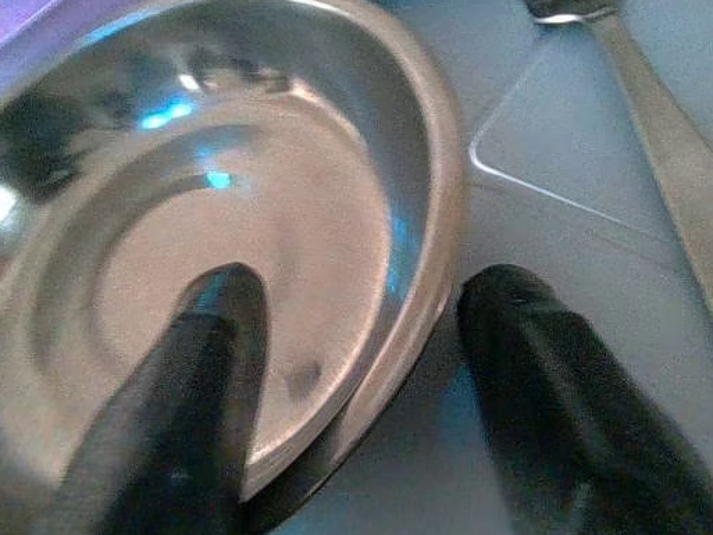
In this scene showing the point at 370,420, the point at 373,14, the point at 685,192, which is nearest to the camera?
the point at 370,420

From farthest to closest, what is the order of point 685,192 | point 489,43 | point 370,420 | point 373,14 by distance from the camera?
point 489,43 > point 373,14 > point 685,192 > point 370,420

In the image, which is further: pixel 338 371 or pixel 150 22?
pixel 150 22

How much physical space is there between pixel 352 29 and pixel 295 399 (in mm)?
81

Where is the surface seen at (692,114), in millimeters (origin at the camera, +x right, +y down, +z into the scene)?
(63, -29, 108)

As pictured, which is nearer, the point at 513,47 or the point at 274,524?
the point at 274,524

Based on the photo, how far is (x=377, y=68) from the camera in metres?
0.12

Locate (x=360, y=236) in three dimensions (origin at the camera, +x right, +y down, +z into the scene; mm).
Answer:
(1, -7, 131)

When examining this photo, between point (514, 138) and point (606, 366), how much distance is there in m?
0.06

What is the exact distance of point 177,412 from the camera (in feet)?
0.20

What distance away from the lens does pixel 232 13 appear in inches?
5.64

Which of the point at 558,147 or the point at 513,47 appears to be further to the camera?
the point at 513,47

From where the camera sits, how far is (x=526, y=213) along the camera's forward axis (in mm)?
109

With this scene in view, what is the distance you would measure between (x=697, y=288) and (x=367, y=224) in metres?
0.07

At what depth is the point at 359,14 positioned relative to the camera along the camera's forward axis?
122mm

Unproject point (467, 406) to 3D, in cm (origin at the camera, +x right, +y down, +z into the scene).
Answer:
(1.6, 2.0, 8.4)

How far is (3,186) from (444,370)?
147 mm

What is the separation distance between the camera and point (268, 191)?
153 mm

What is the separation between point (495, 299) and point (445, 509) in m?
0.03

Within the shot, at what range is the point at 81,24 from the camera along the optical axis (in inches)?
6.00

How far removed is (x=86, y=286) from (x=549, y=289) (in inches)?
5.19

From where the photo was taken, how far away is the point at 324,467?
74 millimetres

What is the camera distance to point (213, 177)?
165 mm
